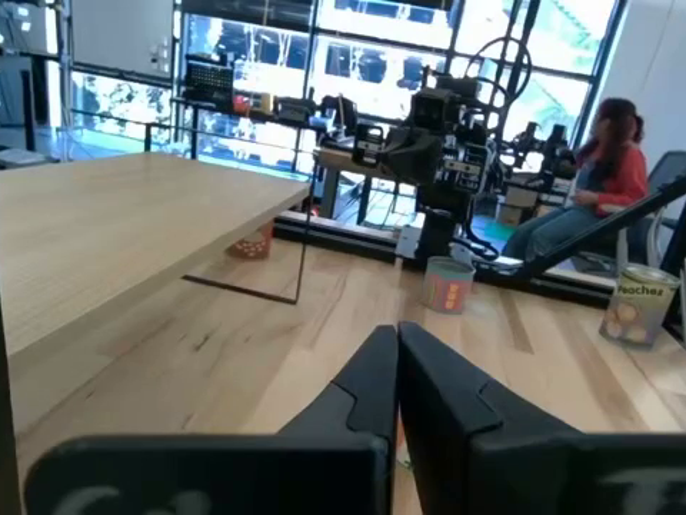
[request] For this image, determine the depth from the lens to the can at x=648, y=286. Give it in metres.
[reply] 0.581 m
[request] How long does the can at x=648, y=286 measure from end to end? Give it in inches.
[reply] 3.9 in
